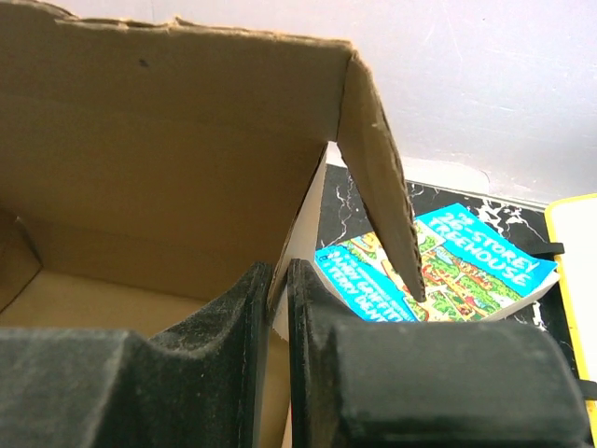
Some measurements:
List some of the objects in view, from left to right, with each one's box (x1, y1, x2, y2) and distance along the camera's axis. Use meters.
1. blue paperback book: [315, 203, 558, 321], 0.341 m
2. yellow-edged whiteboard: [545, 194, 597, 446], 0.386 m

